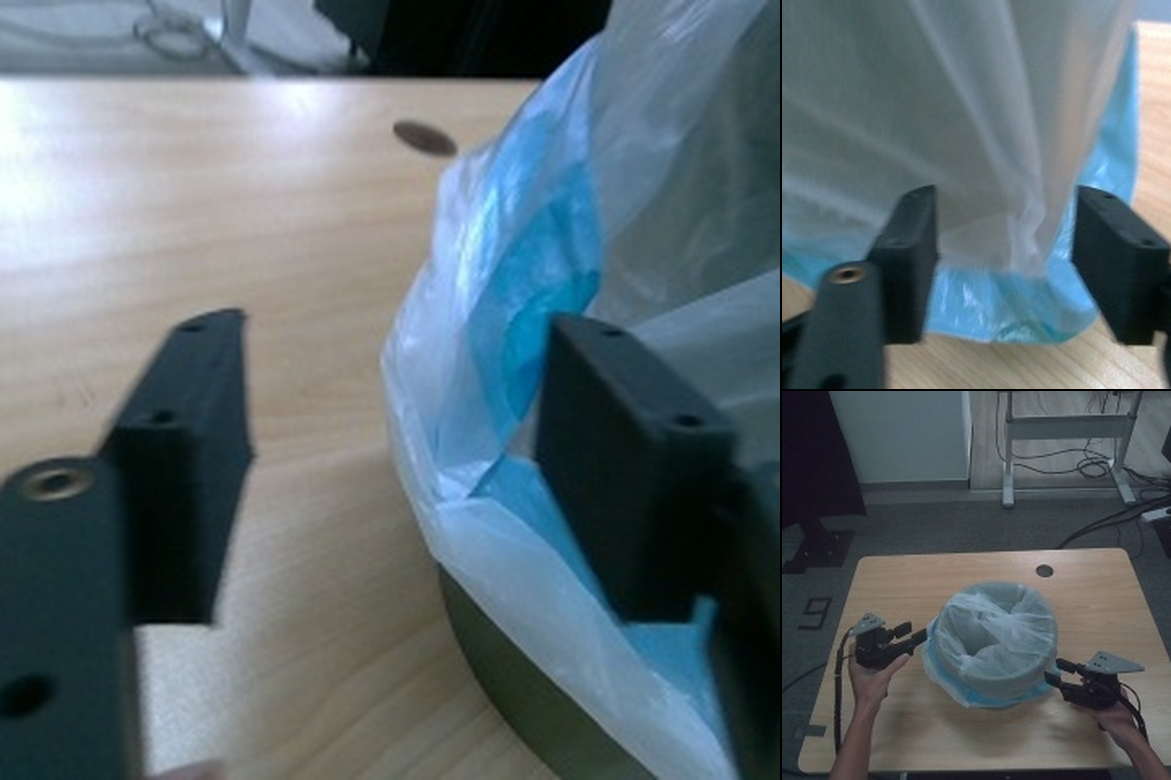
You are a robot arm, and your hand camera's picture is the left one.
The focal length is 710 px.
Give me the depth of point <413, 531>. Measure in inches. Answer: 10.2
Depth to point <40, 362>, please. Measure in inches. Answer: 10.0
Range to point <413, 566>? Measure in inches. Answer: 9.8
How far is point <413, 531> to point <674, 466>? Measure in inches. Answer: 7.5
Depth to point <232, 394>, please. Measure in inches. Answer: 3.9
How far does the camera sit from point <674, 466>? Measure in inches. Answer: 3.0
